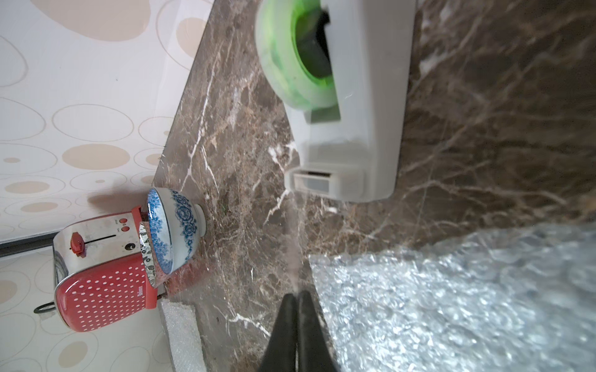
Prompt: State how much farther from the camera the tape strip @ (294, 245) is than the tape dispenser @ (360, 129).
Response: The tape strip @ (294, 245) is farther by 90 mm.

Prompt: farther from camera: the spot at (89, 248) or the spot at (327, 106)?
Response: It's the spot at (89, 248).

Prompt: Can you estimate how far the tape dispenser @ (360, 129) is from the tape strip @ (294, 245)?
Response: Best guess: 120 mm.

